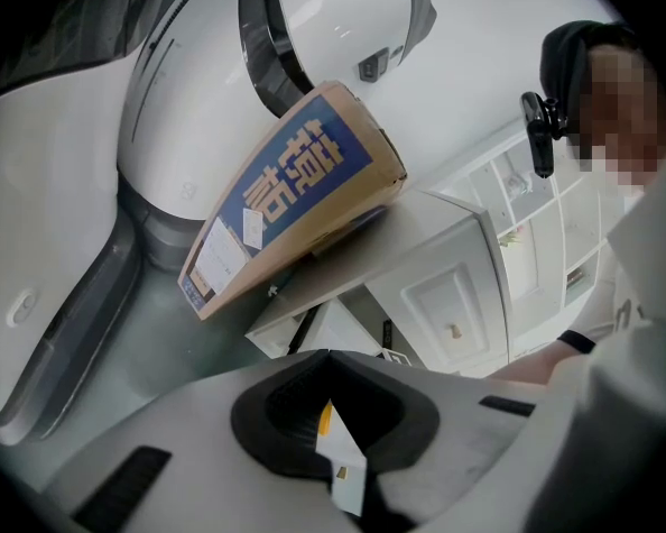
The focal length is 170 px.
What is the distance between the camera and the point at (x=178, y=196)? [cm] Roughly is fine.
Roughly 30 cm from the viewpoint.
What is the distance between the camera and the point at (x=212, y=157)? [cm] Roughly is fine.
Roughly 27 cm from the viewpoint.
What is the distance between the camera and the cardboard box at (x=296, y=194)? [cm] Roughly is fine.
Roughly 21 cm from the viewpoint.
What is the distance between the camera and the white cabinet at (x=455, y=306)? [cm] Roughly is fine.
Roughly 29 cm from the viewpoint.
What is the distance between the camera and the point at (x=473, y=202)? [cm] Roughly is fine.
Roughly 66 cm from the viewpoint.
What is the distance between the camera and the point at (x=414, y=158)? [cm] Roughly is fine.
Roughly 64 cm from the viewpoint.
